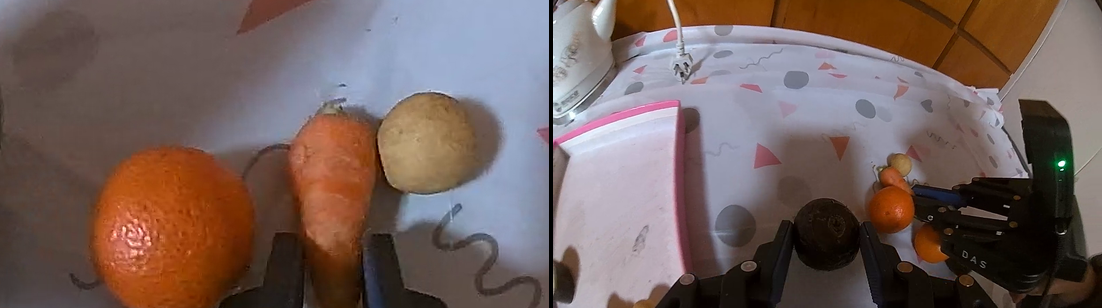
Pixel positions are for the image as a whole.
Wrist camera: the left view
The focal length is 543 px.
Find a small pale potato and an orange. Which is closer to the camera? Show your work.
Small pale potato: pixel (425, 143), depth ≈ 12.9 cm
Orange: pixel (172, 232), depth ≈ 10.1 cm
Depths: 10.1 < 12.9
Answer: orange
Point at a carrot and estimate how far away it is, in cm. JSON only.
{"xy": [335, 195], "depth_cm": 12.4}
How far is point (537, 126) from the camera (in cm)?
15.3
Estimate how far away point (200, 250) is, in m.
0.101
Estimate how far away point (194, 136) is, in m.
0.147
